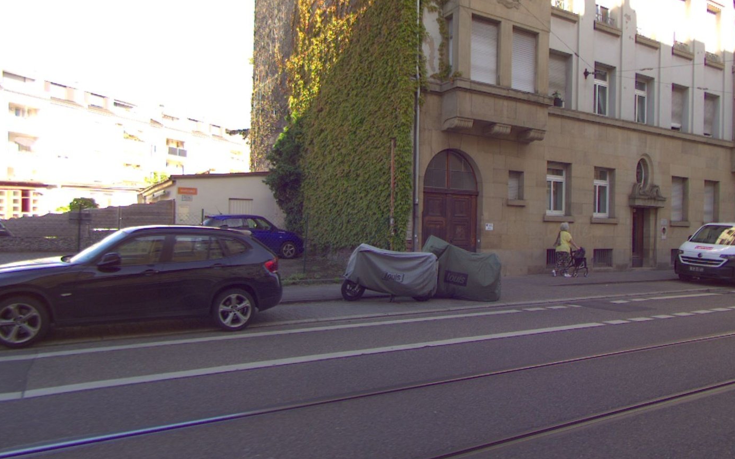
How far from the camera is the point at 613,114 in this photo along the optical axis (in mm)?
18790

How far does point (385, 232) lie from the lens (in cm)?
1445

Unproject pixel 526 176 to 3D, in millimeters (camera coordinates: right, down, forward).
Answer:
(5140, -1645, 16653)

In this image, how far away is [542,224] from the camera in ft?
56.0

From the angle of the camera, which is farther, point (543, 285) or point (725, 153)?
point (725, 153)

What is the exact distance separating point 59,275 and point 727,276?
57.4 ft

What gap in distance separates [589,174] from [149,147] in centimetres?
6366

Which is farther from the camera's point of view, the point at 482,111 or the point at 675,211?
the point at 675,211

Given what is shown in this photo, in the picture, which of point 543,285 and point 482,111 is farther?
point 482,111

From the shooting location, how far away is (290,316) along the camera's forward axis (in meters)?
8.79

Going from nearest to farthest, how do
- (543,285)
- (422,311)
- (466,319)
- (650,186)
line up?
(466,319)
(422,311)
(543,285)
(650,186)

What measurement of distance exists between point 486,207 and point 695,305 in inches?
256

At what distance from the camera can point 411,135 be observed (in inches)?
568

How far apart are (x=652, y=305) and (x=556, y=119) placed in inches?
336

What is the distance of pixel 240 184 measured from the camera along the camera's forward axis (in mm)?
22896

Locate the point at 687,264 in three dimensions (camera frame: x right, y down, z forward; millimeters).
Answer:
(10164, 1063, 16256)

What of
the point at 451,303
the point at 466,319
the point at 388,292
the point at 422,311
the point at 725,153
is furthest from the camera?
the point at 725,153

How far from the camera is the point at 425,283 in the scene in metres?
11.0

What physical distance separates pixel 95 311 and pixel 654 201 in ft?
63.8

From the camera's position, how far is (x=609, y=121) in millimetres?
18584

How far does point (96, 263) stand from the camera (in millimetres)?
7324

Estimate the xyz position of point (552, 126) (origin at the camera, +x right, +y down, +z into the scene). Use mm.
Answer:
(6202, -3326, 17213)

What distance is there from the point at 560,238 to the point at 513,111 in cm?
421
